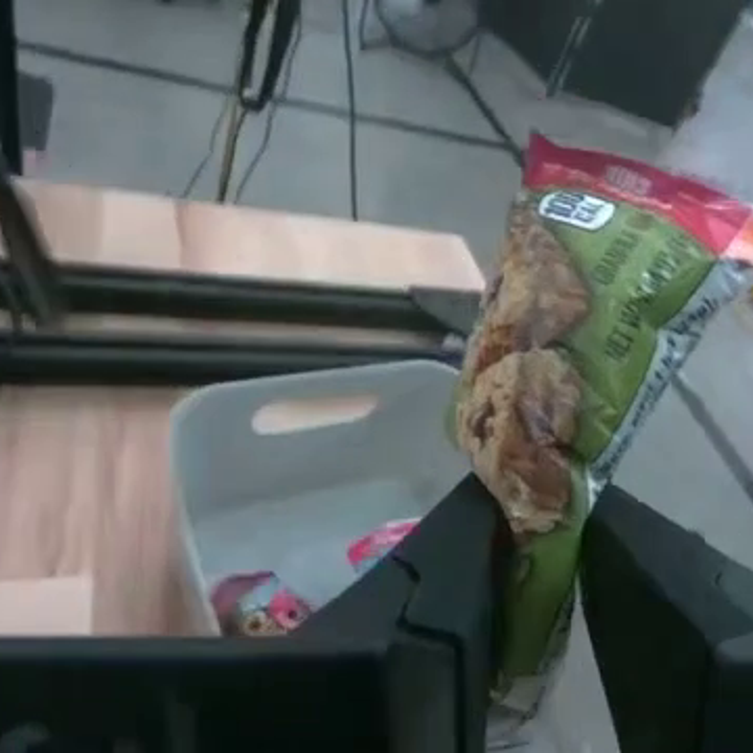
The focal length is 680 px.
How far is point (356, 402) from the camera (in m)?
0.33
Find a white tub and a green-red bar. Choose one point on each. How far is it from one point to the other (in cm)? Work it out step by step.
White tub: at (293, 452), depth ≈ 31.7 cm
Green-red bar: at (586, 344), depth ≈ 8.9 cm
Offset across the image ≈ 10.5 cm
Depth offset = 31.7 − 8.9 = 22.8 cm
Straight-line distance = √(offset across the image² + depth offset²) = √(10.5² + 22.8²) = 25.1 cm
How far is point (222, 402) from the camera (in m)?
0.28
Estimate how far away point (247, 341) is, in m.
0.39
